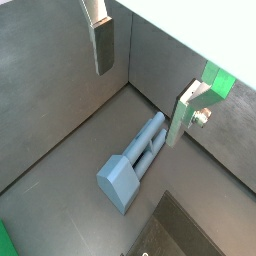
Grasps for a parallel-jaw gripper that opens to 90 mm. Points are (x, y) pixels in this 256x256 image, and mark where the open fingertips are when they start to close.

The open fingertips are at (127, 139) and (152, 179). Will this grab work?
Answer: Yes

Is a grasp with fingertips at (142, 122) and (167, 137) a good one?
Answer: No

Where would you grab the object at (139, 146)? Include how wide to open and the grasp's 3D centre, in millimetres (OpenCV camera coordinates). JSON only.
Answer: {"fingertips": [[103, 155], [150, 169]], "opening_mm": 86, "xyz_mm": [3, 44, 279]}

